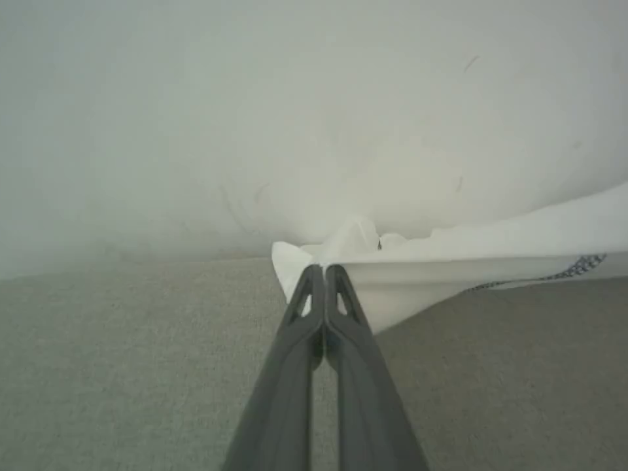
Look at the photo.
quick q: the point at 401,103 under 60 centimetres from the cam? (yes/no)
Yes.
What's the depth of the pale wall near 310,97 in this frame? No need to be exact. Spell it out. Not visible? Then just say "unknown".
Thirty centimetres.
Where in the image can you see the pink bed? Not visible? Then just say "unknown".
unknown
What's the depth to the point at 413,55? No need to be exact. Spell it out.
Twenty-seven centimetres.
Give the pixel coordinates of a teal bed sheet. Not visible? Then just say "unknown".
unknown
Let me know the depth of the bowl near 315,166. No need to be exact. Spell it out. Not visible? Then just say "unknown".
unknown
